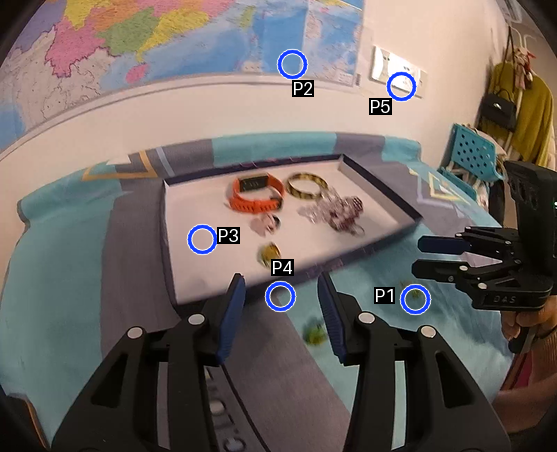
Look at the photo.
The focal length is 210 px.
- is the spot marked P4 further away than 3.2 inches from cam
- Yes
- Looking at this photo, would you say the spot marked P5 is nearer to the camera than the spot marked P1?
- No
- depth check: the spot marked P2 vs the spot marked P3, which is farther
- Looks like the spot marked P2.
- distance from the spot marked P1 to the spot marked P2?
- I get 15.7 inches.
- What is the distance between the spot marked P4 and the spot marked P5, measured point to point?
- About 22.6 inches apart.
